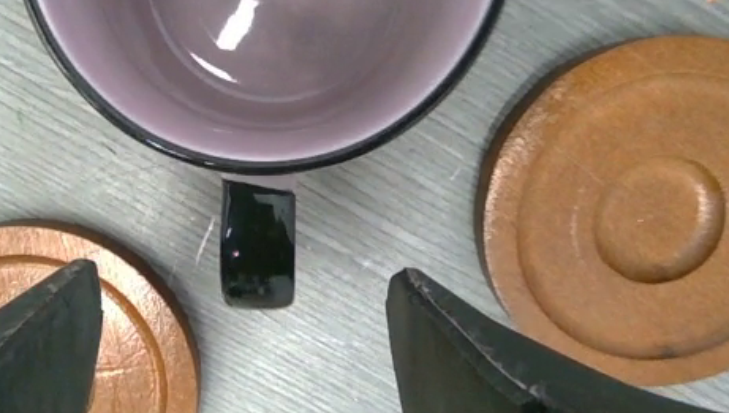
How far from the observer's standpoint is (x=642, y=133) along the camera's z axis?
220 millimetres

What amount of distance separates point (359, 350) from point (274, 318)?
0.031m

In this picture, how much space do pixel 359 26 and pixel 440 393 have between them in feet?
0.400

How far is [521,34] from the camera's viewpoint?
218mm

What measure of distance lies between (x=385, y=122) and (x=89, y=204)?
0.419 ft

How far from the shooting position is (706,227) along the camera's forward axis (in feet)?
0.756

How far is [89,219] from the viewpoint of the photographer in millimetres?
214

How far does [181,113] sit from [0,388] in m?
0.062

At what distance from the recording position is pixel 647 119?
219mm

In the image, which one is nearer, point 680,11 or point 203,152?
point 203,152

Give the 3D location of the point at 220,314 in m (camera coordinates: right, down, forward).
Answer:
(-0.049, 0.036, 0.225)

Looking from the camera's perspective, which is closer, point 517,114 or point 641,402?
point 641,402

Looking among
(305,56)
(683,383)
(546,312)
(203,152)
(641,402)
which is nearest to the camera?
(641,402)

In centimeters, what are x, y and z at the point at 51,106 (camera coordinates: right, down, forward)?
(-10.0, -3.2, 20.5)

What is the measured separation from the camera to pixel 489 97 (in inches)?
8.69

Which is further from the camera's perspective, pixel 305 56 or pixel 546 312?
pixel 546 312

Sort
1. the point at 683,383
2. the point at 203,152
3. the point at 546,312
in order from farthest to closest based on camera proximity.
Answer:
the point at 683,383
the point at 546,312
the point at 203,152

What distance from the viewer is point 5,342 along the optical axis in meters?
0.091

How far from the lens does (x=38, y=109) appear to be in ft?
0.673

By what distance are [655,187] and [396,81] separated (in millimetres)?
123

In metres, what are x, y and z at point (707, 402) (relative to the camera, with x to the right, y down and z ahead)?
(0.114, 0.066, 0.251)

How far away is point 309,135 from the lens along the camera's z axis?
0.425 feet

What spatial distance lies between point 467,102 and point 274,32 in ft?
0.210
